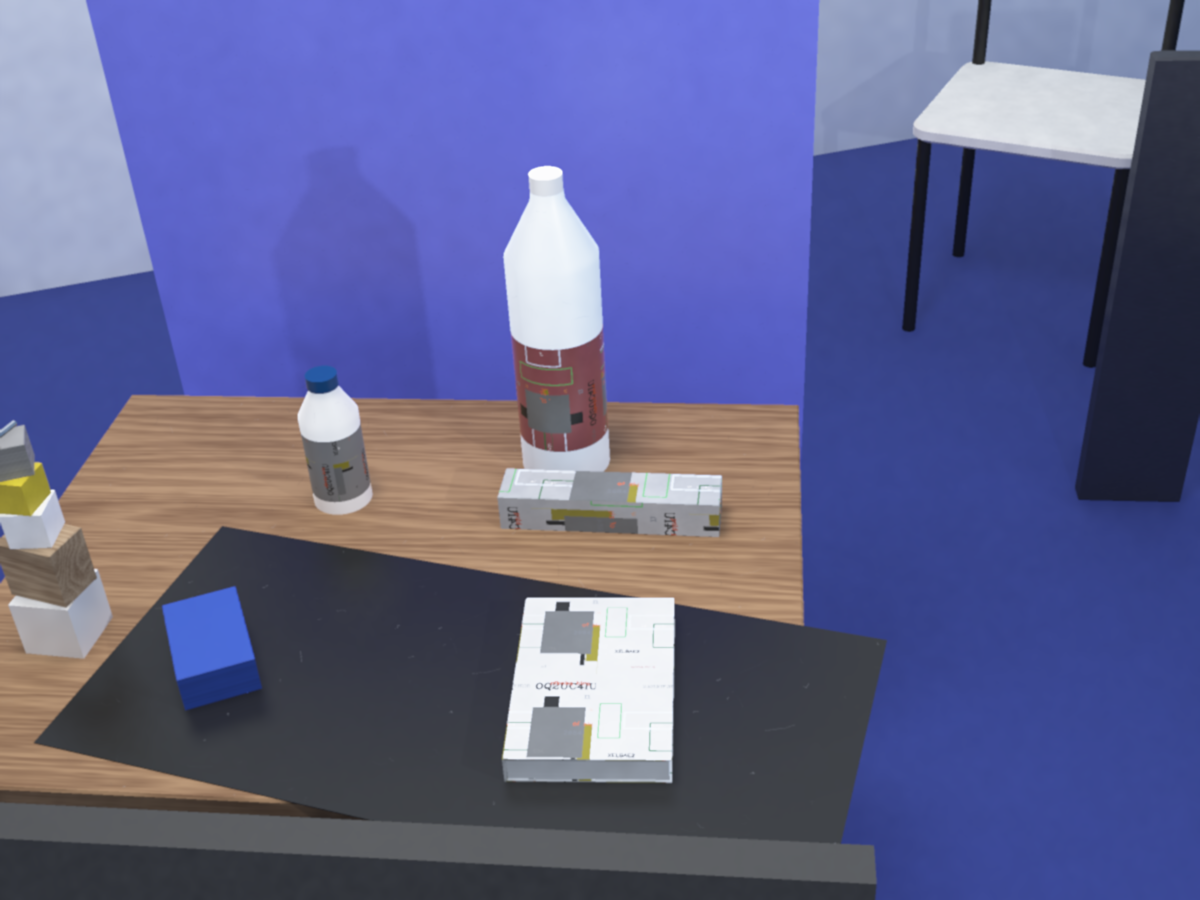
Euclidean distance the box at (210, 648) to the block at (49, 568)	15 cm
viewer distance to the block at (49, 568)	117 cm
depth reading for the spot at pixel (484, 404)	153 cm
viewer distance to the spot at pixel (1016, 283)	320 cm
